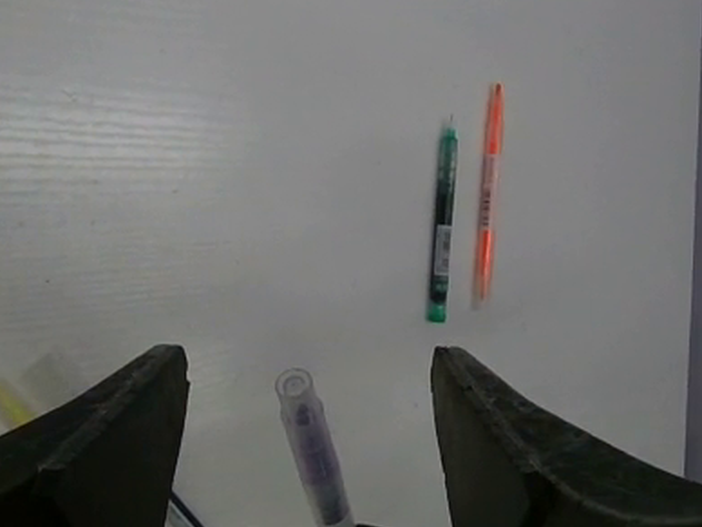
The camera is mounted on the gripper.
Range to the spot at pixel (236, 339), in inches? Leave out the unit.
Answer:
13.1
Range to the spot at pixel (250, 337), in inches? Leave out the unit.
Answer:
13.3
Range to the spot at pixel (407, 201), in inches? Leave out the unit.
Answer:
15.9
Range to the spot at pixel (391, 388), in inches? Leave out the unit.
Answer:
16.0
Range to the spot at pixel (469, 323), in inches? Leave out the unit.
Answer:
17.8
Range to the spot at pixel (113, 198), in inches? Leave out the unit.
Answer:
11.3
